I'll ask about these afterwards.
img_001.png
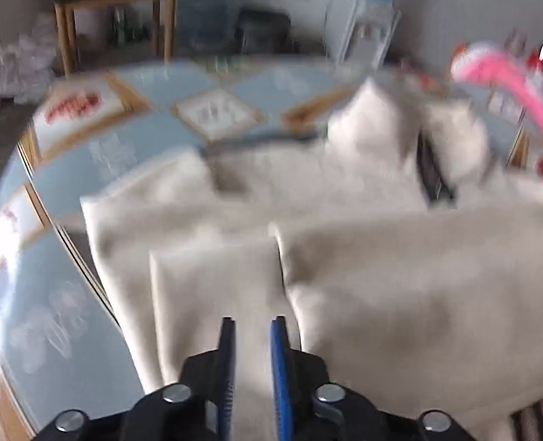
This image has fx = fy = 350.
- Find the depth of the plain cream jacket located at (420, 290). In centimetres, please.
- The plain cream jacket located at (420, 290) sits about 19.4cm away.
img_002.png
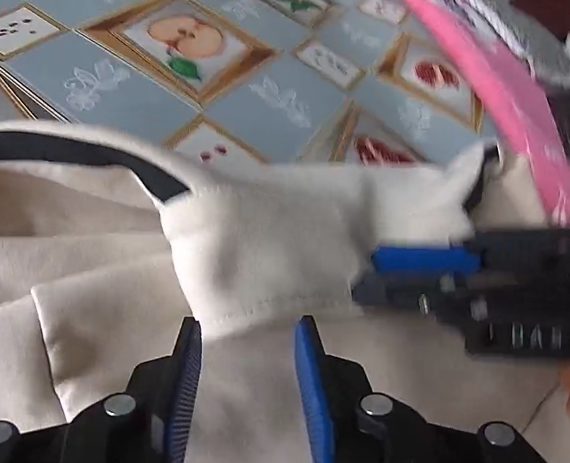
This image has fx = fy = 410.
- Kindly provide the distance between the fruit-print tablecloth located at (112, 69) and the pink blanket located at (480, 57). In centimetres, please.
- Approximately 51.1cm.
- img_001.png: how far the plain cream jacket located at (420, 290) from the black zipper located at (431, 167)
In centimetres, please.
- It's about 14.5cm.
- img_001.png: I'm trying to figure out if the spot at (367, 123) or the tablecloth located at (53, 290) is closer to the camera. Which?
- Should be the tablecloth located at (53, 290).
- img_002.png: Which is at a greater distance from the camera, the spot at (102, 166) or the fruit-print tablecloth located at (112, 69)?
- I think the fruit-print tablecloth located at (112, 69).
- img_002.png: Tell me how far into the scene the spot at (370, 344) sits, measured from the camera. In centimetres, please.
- 20.7cm from the camera.
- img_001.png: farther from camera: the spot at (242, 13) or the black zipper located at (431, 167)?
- The spot at (242, 13) sits farther back.
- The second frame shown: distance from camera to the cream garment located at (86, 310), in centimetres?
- The cream garment located at (86, 310) sits about 14.7cm away.
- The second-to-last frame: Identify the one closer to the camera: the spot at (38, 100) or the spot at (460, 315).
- The spot at (460, 315) is closest.
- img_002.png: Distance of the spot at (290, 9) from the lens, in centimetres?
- Depth: 42.9cm.
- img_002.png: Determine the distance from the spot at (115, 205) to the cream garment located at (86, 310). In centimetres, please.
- My estimate is 6.7cm.
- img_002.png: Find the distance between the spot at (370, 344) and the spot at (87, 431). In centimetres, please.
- Close to 16.5cm.
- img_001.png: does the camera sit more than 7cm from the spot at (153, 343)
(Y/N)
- Y
